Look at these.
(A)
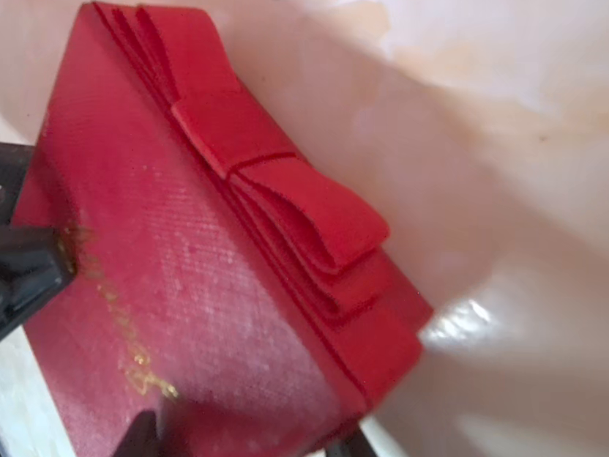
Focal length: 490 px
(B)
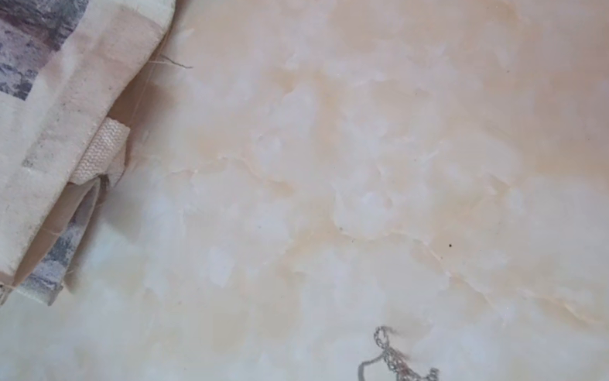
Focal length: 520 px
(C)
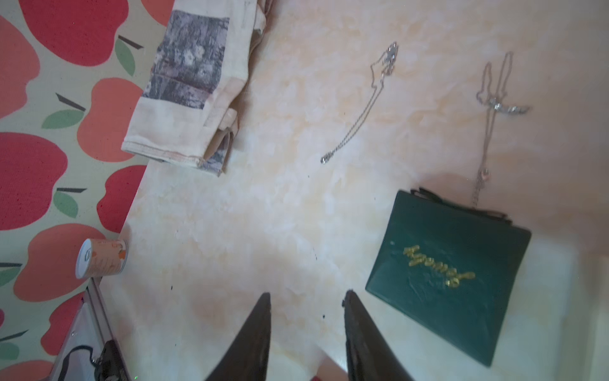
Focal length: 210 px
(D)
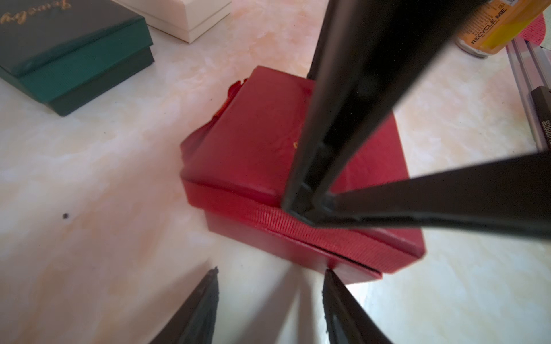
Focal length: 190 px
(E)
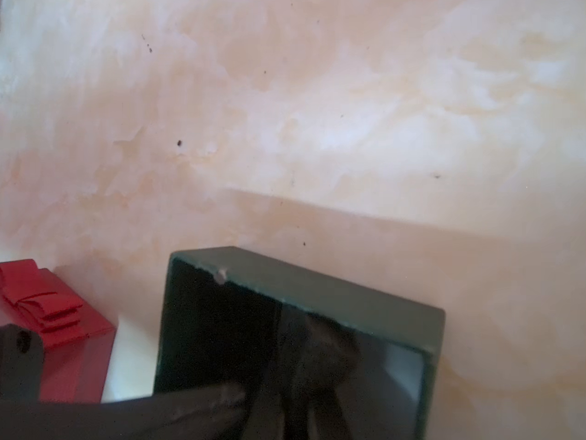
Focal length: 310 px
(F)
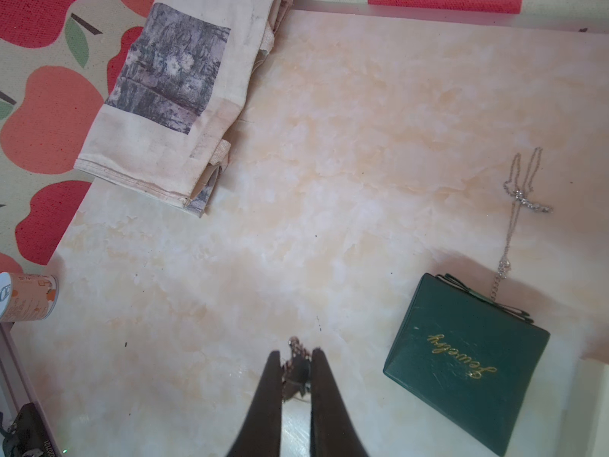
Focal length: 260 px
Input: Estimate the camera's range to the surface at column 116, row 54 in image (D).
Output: 139 mm.
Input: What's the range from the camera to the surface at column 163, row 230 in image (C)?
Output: 423 mm.
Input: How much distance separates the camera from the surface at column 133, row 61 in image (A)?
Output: 89 mm.
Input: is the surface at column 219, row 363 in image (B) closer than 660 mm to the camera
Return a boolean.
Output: True
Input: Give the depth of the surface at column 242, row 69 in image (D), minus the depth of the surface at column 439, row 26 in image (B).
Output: -71 mm.
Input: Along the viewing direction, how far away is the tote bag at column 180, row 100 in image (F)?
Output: 360 mm.
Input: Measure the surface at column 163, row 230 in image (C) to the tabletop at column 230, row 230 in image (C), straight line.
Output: 195 mm.
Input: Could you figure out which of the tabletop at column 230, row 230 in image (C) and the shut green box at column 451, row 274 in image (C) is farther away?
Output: The tabletop.
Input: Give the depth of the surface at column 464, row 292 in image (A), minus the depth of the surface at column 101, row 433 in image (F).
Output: -244 mm.
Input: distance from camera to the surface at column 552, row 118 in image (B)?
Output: 229 mm.
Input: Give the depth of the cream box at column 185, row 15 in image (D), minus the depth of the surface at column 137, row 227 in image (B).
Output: -133 mm.
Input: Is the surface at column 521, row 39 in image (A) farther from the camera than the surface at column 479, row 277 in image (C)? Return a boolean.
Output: False
